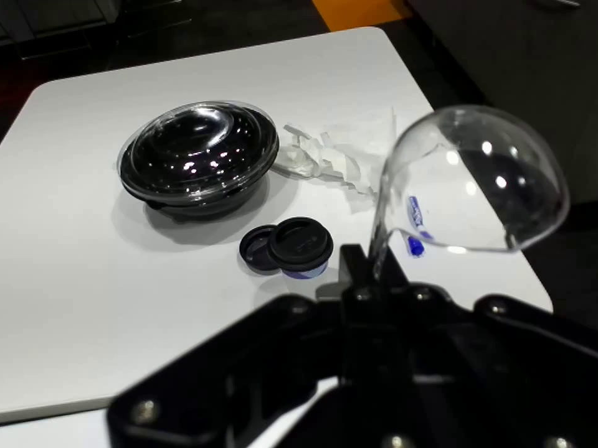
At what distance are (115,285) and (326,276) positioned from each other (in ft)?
0.99

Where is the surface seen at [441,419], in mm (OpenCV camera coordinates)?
(26, 37, 86)

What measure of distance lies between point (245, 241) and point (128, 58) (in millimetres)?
2534

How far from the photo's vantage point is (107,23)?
2941 millimetres

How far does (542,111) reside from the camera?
1455 mm

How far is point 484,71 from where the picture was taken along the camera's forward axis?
182.1 cm

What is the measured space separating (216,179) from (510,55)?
1372 millimetres

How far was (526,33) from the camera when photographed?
1.47 m

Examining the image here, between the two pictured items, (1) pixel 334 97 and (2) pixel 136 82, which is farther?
(2) pixel 136 82

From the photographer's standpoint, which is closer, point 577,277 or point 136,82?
point 136,82

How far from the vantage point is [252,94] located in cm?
97.3

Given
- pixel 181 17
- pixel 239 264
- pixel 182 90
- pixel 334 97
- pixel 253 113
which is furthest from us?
pixel 181 17

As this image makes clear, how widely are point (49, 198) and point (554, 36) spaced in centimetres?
136.7

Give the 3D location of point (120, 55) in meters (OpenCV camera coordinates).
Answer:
(-1.103, -1.046, 2.783)

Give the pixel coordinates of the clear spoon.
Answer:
(473,181)

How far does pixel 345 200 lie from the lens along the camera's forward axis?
2.347ft

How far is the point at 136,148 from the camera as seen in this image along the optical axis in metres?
0.68

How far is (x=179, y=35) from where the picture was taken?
9.497 feet
